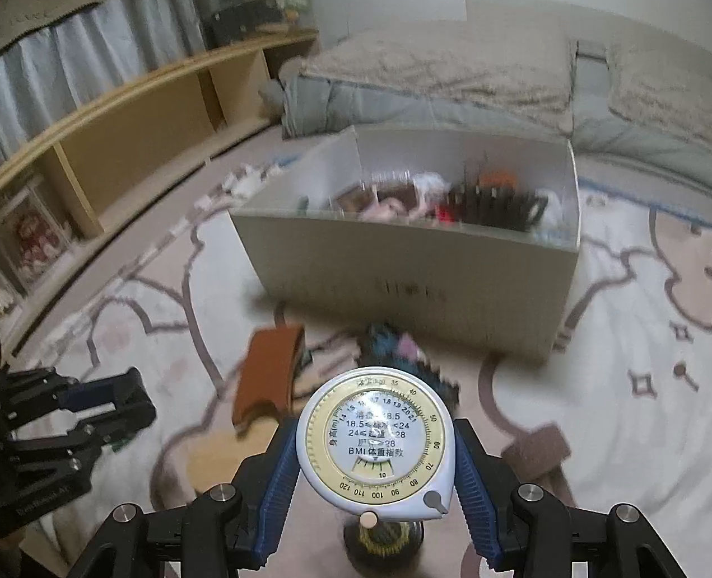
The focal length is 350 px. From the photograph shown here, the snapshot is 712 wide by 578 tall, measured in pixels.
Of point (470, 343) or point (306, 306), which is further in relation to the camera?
point (306, 306)

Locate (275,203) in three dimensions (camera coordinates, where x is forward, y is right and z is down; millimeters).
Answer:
(383, -93, -100)

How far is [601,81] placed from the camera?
651 millimetres

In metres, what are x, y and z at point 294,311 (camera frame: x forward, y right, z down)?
(0.362, -0.065, 0.023)

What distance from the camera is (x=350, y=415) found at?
4.16 inches

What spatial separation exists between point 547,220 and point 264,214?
30.1 centimetres

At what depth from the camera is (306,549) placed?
0.17 metres

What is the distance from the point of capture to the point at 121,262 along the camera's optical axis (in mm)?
542

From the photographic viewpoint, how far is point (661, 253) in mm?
327

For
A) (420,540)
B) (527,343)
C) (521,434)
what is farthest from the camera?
(527,343)

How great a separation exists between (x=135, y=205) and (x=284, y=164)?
0.38 meters

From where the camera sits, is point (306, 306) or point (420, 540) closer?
point (420, 540)

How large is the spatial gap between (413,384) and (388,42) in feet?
3.20

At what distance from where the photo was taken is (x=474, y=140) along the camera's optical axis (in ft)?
1.35

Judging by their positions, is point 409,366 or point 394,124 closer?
point 409,366

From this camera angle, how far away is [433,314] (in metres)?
0.28

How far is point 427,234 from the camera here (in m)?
0.23

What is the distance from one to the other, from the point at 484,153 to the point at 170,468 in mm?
500

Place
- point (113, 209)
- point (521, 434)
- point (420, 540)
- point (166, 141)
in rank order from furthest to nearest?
point (166, 141) → point (113, 209) → point (521, 434) → point (420, 540)

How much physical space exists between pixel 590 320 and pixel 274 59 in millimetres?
1482

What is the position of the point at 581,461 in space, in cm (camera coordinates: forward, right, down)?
(18.1, 15.8, 11.6)

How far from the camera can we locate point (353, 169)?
1.665 ft
